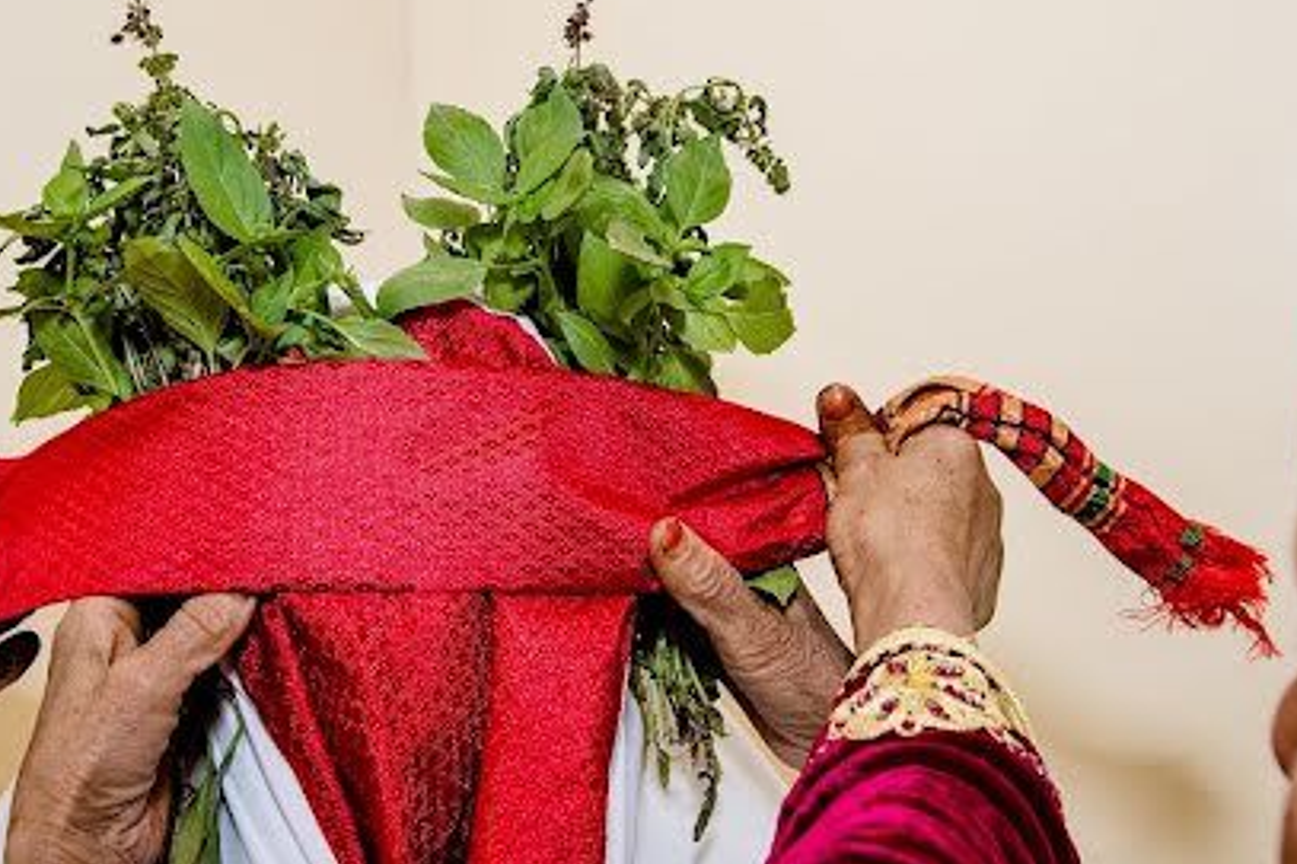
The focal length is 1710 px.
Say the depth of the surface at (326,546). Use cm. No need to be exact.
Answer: 71 centimetres
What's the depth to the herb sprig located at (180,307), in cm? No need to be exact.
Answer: 77 centimetres
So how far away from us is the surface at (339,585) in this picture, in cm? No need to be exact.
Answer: 71 centimetres
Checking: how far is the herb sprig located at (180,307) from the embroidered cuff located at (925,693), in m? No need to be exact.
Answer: 0.37 metres
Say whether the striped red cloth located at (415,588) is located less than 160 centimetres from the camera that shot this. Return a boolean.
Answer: True
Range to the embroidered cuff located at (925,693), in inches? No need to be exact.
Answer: 26 inches
